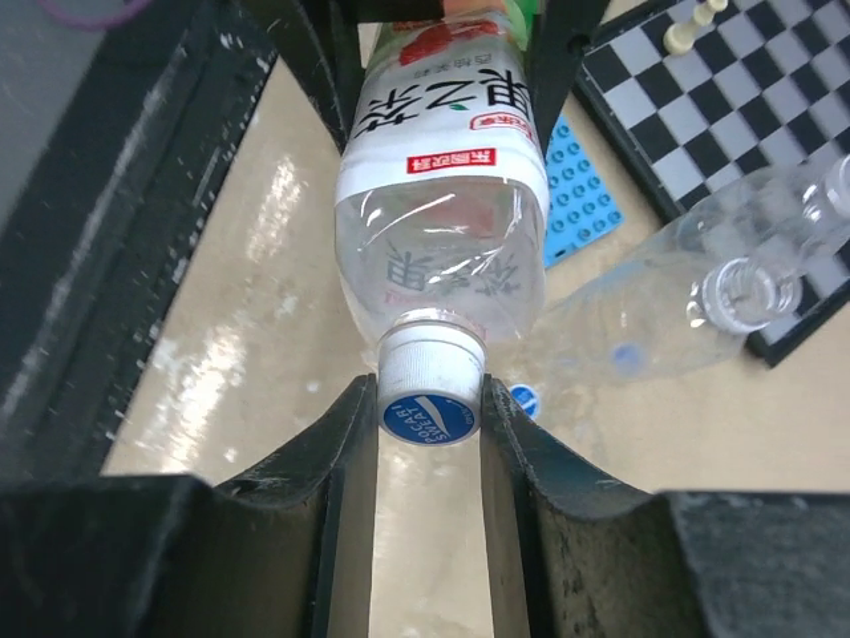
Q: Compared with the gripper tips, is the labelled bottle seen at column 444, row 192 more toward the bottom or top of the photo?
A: The labelled bottle seen at column 444, row 192 is nearer the top of the photo than the gripper tips.
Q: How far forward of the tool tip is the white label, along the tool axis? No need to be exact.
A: Roughly 8 centimeters ahead of the tips.
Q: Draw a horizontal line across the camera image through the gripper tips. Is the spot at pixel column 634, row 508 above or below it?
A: In the camera image, the spot at pixel column 634, row 508 is below the gripper tips.
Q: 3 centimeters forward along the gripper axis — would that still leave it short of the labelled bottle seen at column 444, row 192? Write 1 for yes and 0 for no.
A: 1
